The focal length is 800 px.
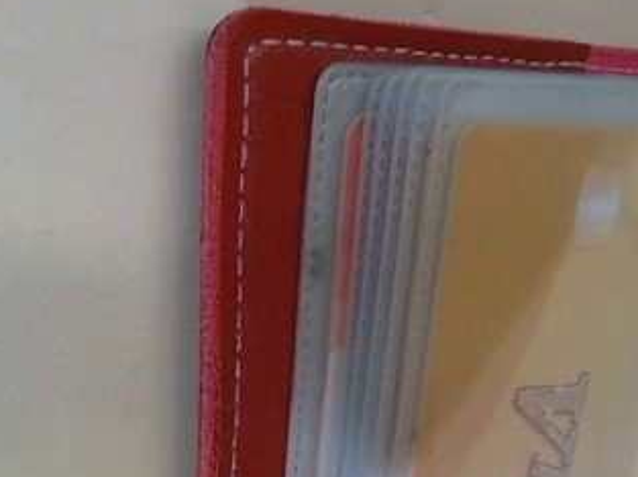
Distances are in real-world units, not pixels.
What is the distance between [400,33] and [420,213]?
19 mm

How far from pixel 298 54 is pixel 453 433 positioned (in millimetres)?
51

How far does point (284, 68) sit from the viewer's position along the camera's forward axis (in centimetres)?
8.1

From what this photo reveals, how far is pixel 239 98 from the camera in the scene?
80 mm

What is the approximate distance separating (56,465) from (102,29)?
0.149 feet

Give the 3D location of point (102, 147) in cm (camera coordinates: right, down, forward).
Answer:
(-2.1, -0.9, 8.0)

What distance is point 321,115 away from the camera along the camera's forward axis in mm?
83

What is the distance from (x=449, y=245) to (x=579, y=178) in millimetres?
22

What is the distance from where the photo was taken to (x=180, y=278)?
8.8cm

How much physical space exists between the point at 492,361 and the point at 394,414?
0.051 feet

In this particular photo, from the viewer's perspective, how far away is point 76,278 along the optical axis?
0.267 feet

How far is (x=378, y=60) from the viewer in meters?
0.09

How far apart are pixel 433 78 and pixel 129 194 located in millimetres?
34

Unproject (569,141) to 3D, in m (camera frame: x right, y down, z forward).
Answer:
(0.030, -0.011, 0.099)

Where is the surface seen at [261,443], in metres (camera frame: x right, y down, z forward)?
(-0.007, 0.023, 0.090)

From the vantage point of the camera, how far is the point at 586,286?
0.11 metres

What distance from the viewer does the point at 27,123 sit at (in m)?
0.07

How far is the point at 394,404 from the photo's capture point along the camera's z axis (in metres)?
0.09
